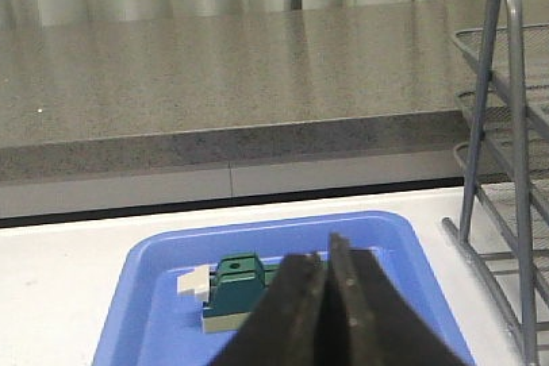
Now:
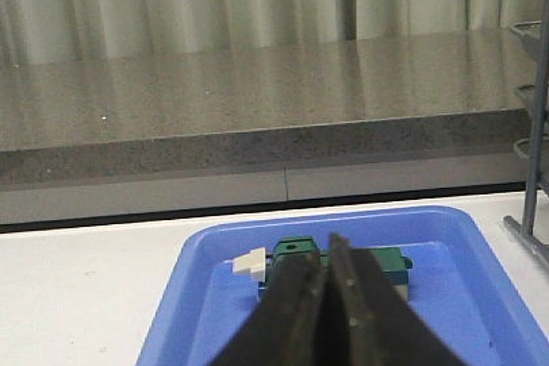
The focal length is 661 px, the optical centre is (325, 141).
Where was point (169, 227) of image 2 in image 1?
[110, 230]
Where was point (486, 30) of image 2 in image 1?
[431, 3]
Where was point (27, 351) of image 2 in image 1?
out of view
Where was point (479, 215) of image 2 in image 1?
[418, 218]
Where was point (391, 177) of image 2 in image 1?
[335, 173]
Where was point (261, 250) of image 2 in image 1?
[205, 268]
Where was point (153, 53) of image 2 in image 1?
[91, 20]
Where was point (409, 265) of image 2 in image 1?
hidden
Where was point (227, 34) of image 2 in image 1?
[169, 2]
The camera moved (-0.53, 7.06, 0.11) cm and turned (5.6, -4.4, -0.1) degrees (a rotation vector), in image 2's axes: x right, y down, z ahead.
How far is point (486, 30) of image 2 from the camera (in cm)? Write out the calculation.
Match in image 1: (431, 3)
Lens distortion: small
With the camera's turn undone = (431, 3) rotated by (-5.6, 4.4, 0.1) degrees = (482, 68)
Shift in y = 68 - 30 = 38 px
Pixels from centre = 68 - 141 = -73 px
Depth = (focal length · move down - pixels from centre · move ahead) / shift = (661 · 7.06 - (-73) · 0.11) / 38 = (4666.66 - (-8.03)) / 38 = 4674.69 / 38 = 123.0 cm
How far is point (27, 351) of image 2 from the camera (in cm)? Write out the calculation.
Match in image 1: out of view, so can't triangulate
Estimated depth ≈ 51.7 cm
